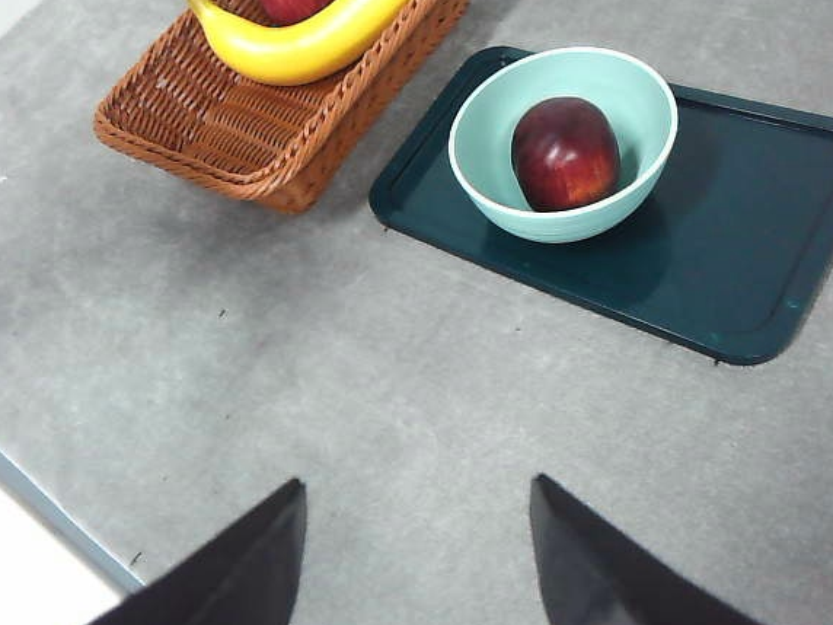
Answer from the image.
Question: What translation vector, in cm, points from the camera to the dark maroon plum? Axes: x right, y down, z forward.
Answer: (7.9, -9.8, 34.7)

